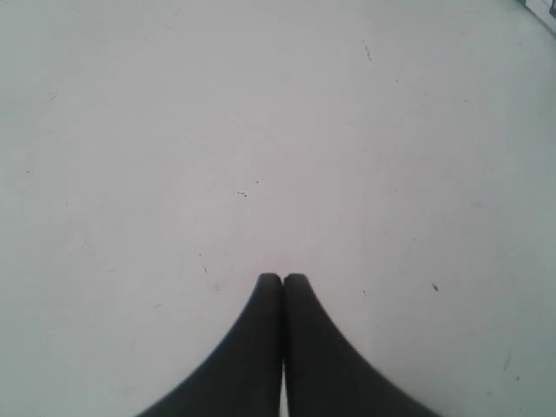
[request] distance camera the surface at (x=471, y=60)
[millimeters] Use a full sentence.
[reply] The z-distance from the camera to the surface at (x=471, y=60) is 395 millimeters.
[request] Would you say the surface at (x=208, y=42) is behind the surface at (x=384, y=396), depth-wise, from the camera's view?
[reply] yes
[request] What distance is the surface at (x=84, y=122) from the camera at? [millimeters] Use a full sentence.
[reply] The camera is separated from the surface at (x=84, y=122) by 381 millimeters.
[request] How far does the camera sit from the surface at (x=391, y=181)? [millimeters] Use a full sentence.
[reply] The distance from the camera to the surface at (x=391, y=181) is 303 millimeters.
